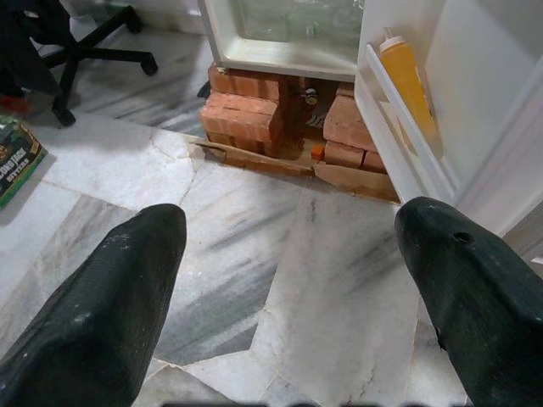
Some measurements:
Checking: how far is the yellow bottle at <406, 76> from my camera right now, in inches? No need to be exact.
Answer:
22 inches
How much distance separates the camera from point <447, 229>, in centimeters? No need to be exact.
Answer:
8 centimeters
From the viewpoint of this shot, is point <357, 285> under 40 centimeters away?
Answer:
no
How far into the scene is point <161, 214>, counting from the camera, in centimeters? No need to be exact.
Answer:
9 centimeters
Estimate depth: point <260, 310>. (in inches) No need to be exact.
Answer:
31 inches
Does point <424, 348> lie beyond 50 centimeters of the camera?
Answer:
yes
